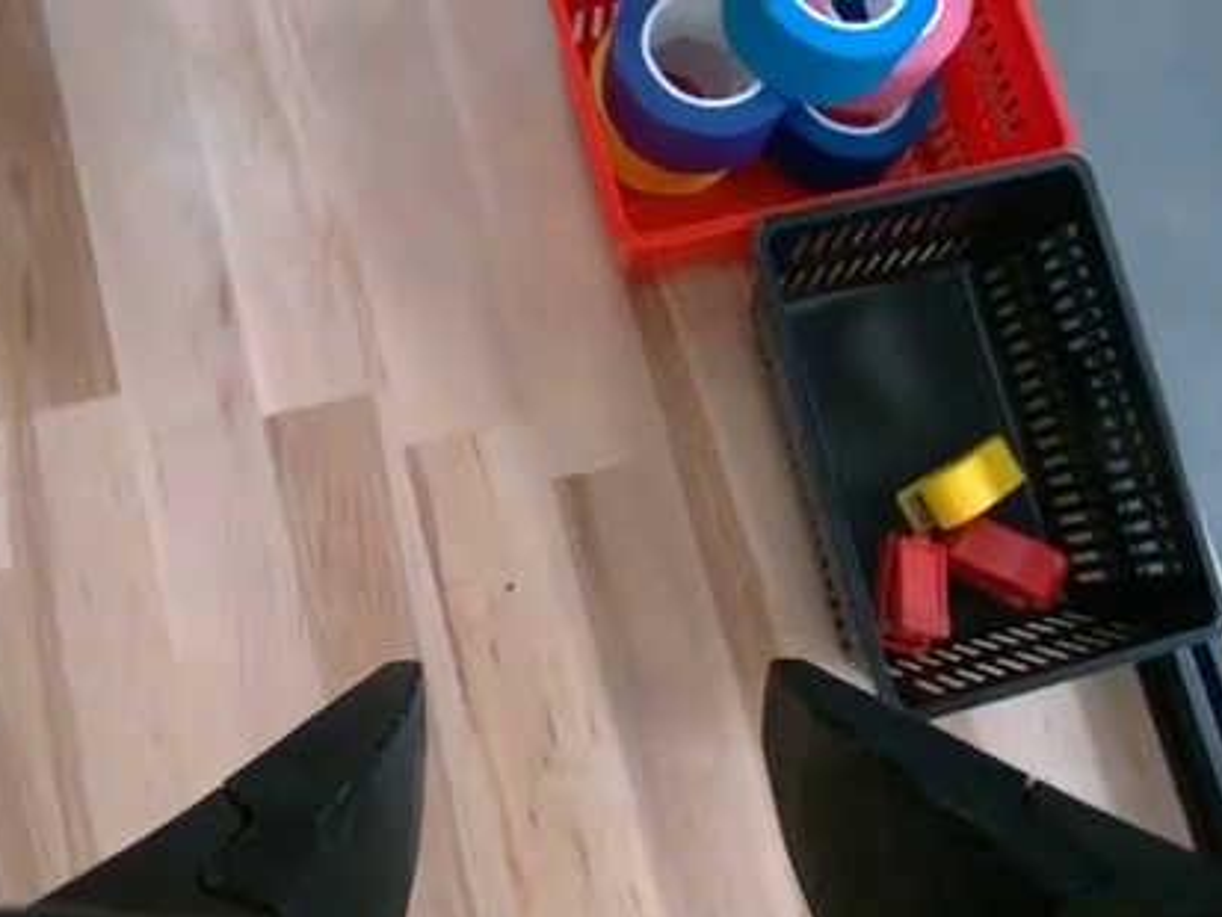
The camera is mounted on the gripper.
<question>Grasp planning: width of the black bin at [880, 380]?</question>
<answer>around 0.114 meters</answer>
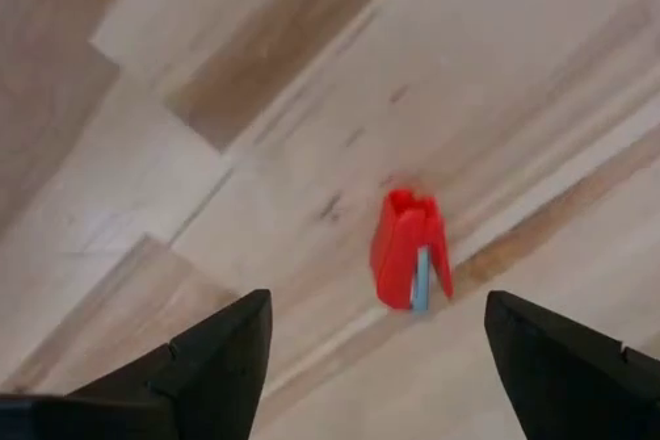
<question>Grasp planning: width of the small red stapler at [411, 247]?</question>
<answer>around 0.026 meters</answer>
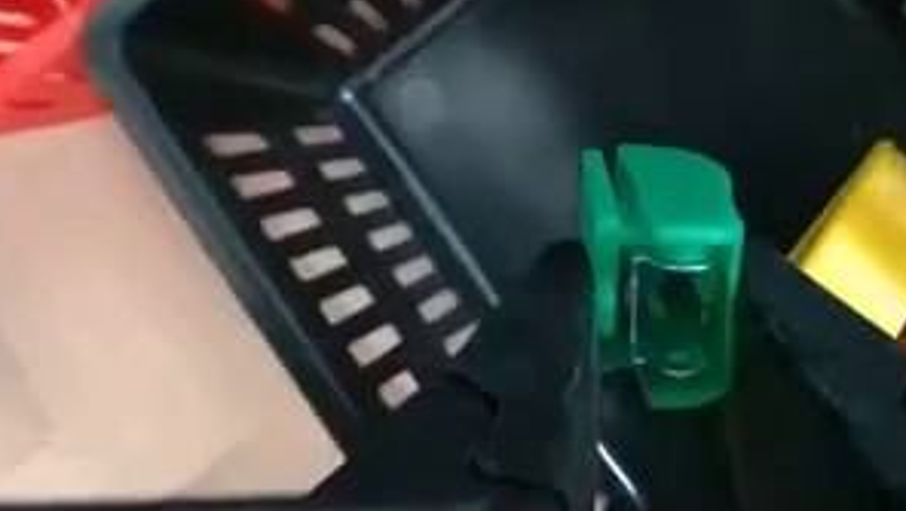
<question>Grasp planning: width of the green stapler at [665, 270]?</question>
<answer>around 0.014 meters</answer>
